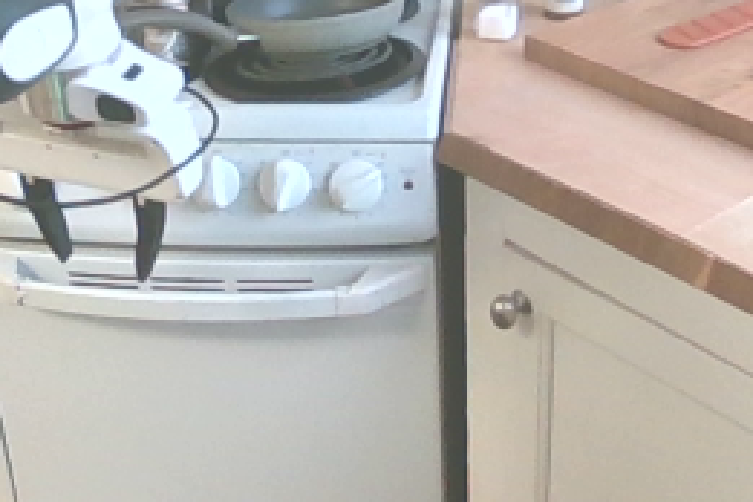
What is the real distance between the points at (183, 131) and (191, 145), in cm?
1.7
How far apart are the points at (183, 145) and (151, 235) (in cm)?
10.5
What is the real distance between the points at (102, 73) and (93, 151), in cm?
7.8
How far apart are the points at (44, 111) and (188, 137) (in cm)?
11.2
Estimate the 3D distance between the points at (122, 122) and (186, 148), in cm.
5.5
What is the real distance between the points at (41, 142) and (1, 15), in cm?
20.0
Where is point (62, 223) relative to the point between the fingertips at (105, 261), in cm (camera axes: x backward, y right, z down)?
0.0, -3.8, -3.3
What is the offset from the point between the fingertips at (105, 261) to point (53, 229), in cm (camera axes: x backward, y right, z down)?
1.2, -4.3, -2.9
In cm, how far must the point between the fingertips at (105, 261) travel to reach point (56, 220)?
5.6
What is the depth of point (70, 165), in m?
0.918
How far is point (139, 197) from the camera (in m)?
0.917
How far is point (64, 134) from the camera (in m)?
0.907
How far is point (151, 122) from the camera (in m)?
0.858
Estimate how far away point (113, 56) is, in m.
0.866
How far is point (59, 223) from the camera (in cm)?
98.4
